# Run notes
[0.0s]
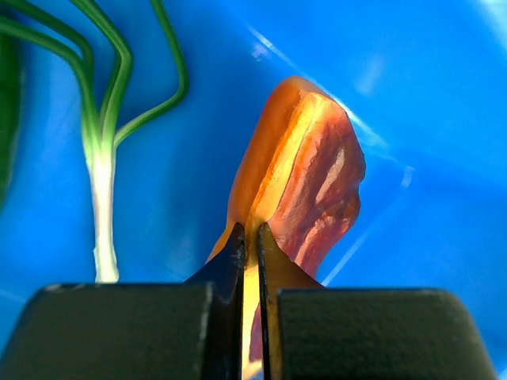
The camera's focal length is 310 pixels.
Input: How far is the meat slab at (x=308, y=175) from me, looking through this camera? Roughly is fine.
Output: ~146 millimetres
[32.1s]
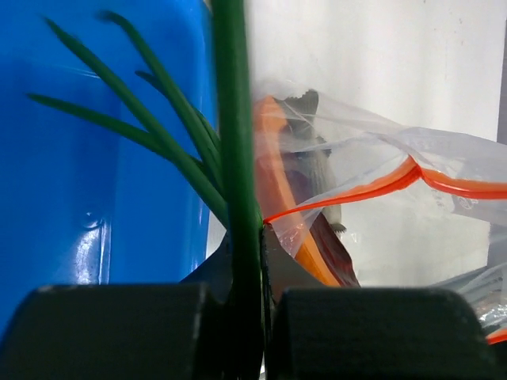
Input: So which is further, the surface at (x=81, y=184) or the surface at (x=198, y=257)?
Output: the surface at (x=81, y=184)
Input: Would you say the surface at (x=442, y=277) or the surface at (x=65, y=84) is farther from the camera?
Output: the surface at (x=442, y=277)
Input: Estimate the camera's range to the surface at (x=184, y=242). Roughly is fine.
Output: ~183 millimetres
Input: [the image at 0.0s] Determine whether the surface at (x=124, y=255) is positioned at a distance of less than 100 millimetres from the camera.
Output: nope
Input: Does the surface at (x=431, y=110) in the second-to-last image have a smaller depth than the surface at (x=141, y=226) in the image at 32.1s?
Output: yep
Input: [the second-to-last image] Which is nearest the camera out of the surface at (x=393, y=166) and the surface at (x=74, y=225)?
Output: the surface at (x=74, y=225)
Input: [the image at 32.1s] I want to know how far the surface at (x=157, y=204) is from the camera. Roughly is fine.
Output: ~215 millimetres
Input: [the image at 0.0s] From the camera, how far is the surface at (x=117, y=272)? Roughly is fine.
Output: ~217 millimetres
